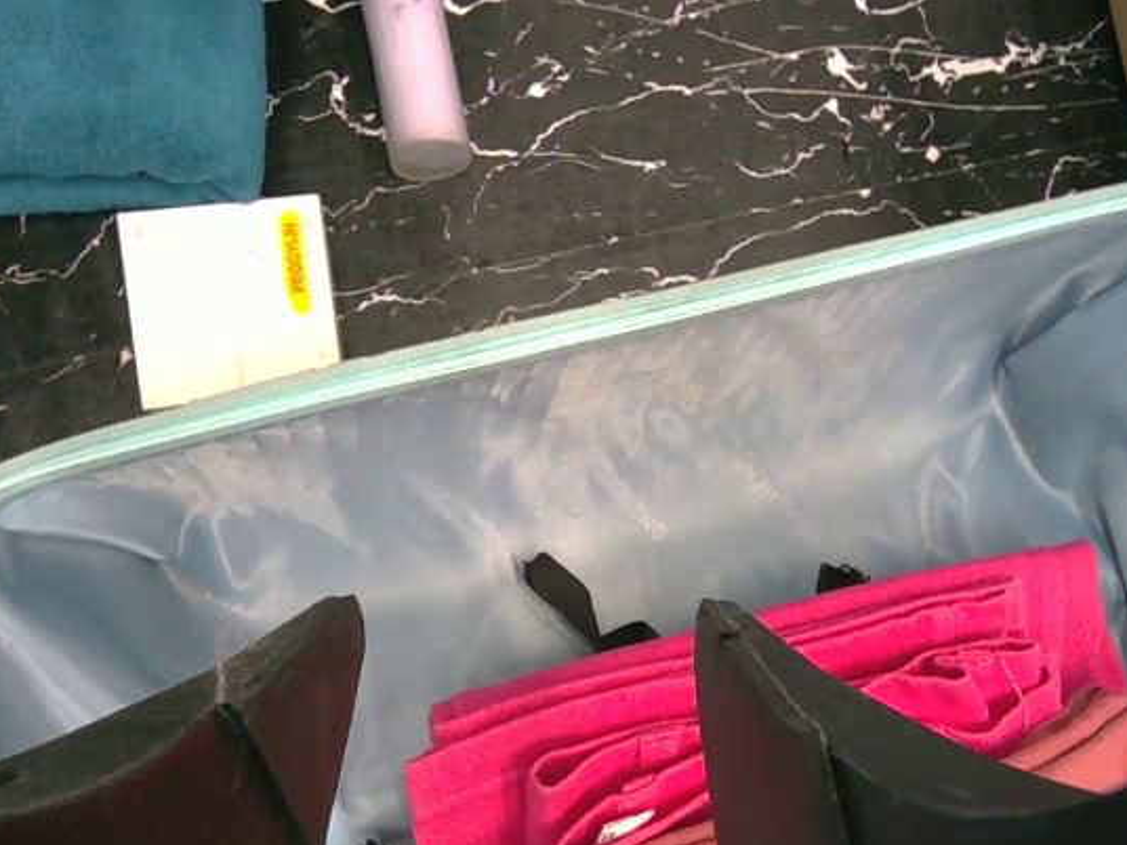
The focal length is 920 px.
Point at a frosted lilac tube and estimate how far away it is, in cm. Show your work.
Pixel: (408, 101)
Endpoints: (379, 93), (455, 78)
Span in the image = √((455 - 379)² + (93 - 78)²) = 77 px
Real span ≈ 3.0 cm
Distance = focal length × real span / span in the image = 920 × 3.0 / 77 = 35.8 cm
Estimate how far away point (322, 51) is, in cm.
36.5
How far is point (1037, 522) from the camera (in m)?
0.382
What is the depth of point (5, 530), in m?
0.252
